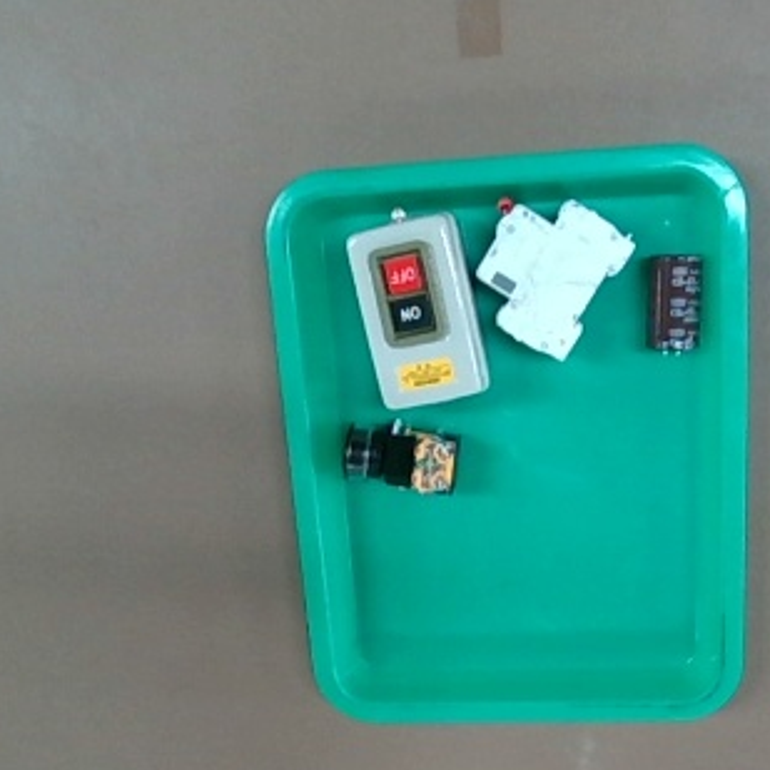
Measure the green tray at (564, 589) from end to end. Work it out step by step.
Actual size ≈ 33.0 cm
Edge pixels: (506, 159), (512, 720)
Apparent size = √((512 − 506)² + (720 − 159)²) = 561 px
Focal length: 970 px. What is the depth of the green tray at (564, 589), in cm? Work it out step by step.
Depth = focal length × actual size ÷ apparent size = 970 × 33.0 ÷ 561 = 57.1 cm
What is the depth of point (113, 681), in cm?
66.3
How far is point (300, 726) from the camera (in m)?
0.655
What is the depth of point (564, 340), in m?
0.528
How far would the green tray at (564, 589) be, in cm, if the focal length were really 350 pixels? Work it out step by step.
Depth = focal length × actual size ÷ apparent size = 350 × 33.0 ÷ 561 = 20.6 cm
